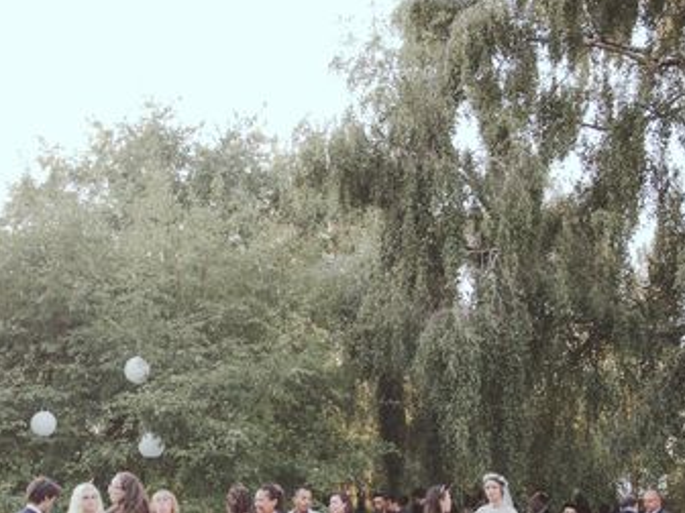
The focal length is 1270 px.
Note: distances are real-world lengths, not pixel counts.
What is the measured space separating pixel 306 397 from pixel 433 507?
340 inches

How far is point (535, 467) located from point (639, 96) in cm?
535

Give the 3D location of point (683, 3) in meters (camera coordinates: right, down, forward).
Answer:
(4.49, -3.34, 17.45)

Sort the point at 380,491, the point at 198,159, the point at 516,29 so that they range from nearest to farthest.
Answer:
the point at 516,29 < the point at 380,491 < the point at 198,159

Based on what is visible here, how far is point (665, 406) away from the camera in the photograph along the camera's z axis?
16446 mm

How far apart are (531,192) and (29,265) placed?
750 centimetres

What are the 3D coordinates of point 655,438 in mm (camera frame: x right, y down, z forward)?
(3936, 2310, 16335)

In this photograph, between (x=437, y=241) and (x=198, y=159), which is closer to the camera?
(x=437, y=241)

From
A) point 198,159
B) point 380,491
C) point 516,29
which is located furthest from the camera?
point 198,159

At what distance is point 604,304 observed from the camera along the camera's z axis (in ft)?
57.0

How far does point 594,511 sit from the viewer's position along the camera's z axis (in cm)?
2253

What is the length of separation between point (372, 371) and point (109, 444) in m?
4.57

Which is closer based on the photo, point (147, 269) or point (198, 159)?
point (147, 269)

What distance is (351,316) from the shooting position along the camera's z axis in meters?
21.1

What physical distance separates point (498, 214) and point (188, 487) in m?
6.01

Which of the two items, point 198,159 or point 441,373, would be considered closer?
point 441,373

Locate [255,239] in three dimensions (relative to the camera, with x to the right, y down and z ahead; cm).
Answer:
(-139, -28, 2035)

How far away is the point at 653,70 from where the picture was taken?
1745cm

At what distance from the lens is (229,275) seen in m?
19.9

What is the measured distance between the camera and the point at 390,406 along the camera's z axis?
834 inches

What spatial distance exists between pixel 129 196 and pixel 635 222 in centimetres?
938

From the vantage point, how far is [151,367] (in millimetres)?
18682

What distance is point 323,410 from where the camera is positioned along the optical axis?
20.8 metres
